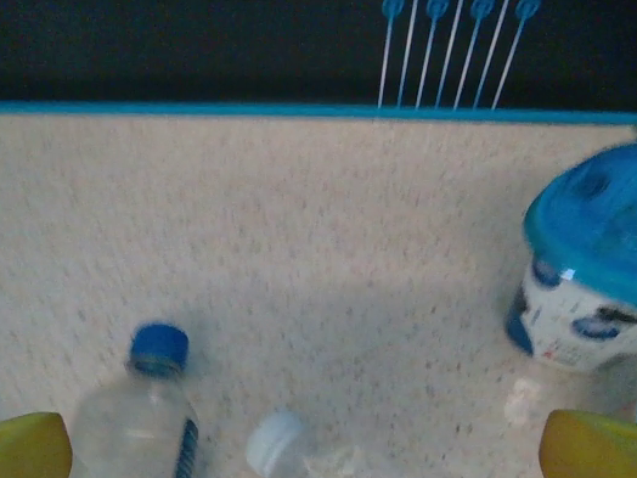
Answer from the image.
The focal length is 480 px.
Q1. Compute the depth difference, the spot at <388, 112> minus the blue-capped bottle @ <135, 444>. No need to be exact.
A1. About 22 cm

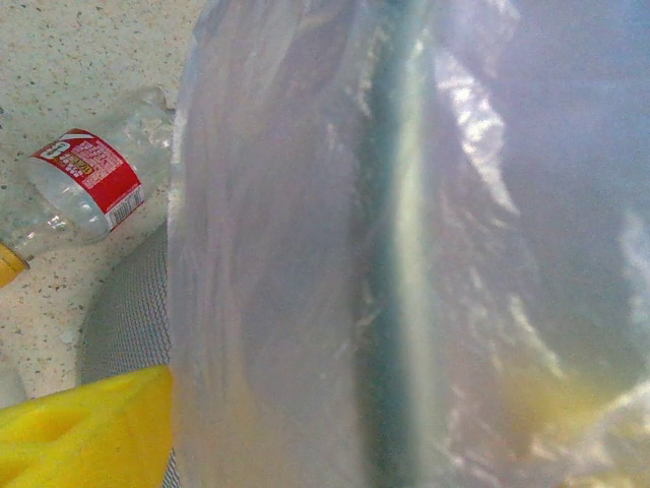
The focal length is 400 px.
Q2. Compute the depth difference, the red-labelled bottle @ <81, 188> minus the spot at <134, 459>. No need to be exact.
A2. About 15 cm

